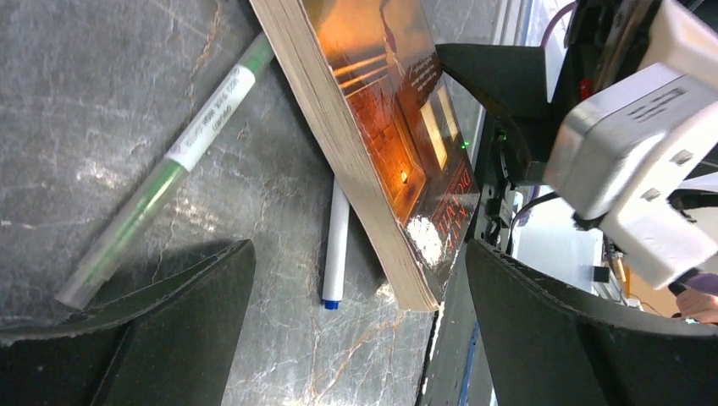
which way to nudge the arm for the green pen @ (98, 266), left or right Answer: left
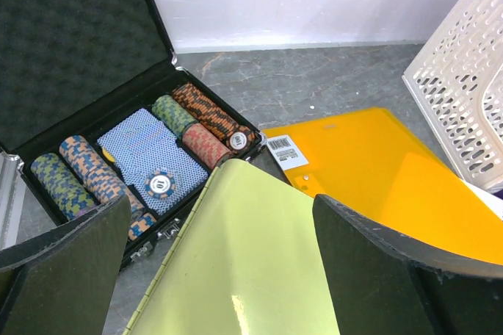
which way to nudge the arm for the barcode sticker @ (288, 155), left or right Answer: right
